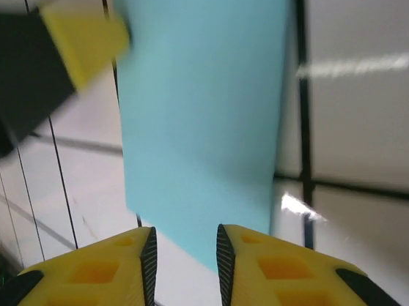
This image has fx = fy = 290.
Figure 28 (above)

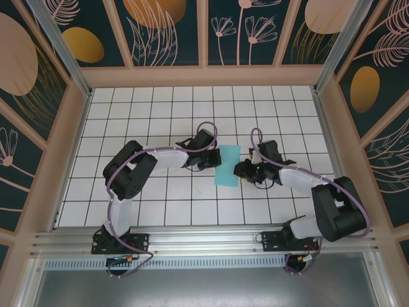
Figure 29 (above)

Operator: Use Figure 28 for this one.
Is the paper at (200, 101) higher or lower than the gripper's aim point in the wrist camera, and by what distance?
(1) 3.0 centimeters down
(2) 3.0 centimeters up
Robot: 2
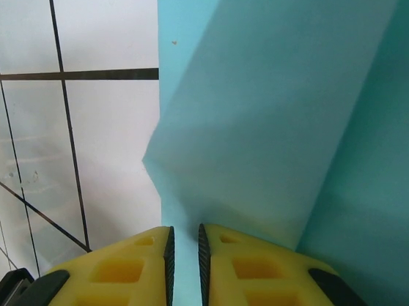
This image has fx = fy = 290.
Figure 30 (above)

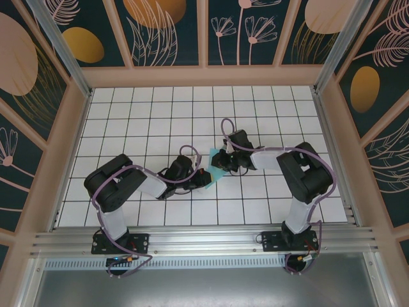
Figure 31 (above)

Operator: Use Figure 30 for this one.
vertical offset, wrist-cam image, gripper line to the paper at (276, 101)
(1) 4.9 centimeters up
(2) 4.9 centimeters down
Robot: 1
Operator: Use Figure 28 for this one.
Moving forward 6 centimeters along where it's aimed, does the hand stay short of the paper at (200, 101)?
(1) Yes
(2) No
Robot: 2
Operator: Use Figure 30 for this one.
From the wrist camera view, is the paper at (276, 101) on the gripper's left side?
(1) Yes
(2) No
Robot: 2
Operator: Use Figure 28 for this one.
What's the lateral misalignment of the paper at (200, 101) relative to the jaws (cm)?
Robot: 0.6 centimeters right
